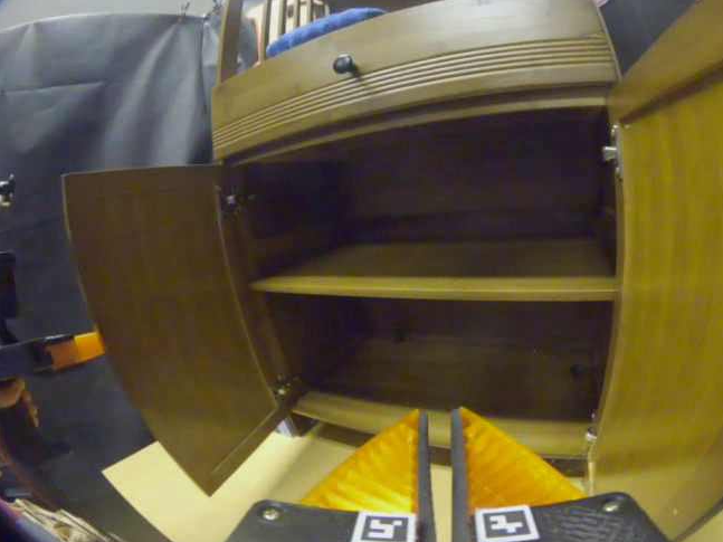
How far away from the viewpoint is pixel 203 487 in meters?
0.378

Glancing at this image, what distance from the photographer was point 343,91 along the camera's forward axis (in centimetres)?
34.6

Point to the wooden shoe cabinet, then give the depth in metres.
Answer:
(427, 50), 0.286 metres

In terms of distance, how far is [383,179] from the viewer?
662mm

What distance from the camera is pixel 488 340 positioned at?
2.260 feet

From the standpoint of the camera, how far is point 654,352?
0.569ft

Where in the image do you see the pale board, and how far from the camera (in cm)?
(216, 503), 44.9 cm

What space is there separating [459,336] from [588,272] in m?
0.394

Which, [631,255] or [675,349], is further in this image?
[631,255]

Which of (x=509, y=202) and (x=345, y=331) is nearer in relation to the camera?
(x=509, y=202)

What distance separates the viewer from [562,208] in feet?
1.697

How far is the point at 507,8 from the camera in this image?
0.767 ft

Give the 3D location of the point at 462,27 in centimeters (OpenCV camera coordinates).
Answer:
(8.5, -27.2, 26.3)

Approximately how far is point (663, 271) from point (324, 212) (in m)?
0.600

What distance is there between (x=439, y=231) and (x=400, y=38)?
40.9cm

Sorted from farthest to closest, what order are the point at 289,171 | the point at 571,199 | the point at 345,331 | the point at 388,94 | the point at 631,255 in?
the point at 345,331 > the point at 289,171 > the point at 571,199 > the point at 388,94 > the point at 631,255

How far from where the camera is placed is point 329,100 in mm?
357

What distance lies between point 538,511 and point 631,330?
0.250 m

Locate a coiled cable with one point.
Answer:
[69,531]

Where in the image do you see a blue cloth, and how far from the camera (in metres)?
[322, 28], 0.358 metres

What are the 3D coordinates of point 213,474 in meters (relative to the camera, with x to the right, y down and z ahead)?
(-0.227, 0.324, 0.404)
